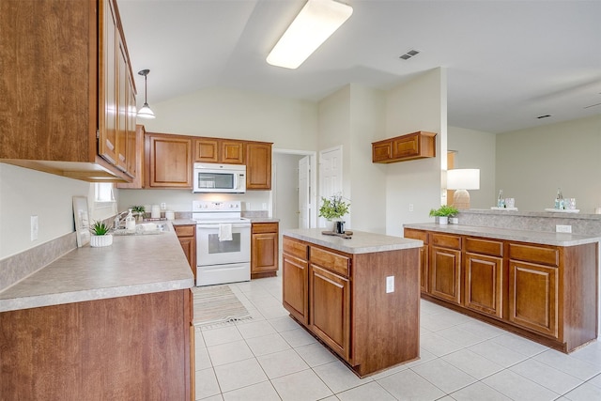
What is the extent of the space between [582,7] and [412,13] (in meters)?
1.49

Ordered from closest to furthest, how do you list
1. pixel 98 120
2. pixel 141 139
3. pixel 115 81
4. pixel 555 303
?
1. pixel 98 120
2. pixel 115 81
3. pixel 555 303
4. pixel 141 139

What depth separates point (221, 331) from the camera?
111 inches

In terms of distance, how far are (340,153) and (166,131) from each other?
2.75m

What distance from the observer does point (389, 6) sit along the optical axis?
279 centimetres

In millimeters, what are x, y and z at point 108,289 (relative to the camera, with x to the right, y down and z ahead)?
(-720, 334, 1124)

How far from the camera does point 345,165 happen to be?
4.85m

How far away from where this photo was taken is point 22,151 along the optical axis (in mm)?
1029

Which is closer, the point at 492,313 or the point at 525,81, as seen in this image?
the point at 492,313

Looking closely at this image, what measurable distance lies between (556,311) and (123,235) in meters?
3.67

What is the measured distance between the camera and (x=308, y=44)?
316 centimetres

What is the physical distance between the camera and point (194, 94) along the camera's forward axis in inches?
189

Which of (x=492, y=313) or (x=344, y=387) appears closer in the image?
(x=344, y=387)

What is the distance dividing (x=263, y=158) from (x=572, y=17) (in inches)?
155

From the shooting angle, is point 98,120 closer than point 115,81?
Yes

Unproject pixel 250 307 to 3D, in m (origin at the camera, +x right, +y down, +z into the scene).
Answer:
(-0.57, 1.22, 3.42)

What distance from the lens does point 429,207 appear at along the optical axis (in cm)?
421

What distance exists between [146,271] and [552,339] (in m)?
3.11

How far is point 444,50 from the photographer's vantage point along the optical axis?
3.56m

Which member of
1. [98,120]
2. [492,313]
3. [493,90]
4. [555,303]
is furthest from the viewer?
[493,90]

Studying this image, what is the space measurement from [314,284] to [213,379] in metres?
1.00

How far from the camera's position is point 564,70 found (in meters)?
4.05

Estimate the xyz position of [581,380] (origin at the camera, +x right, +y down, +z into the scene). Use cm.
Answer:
(193, 123, 205)
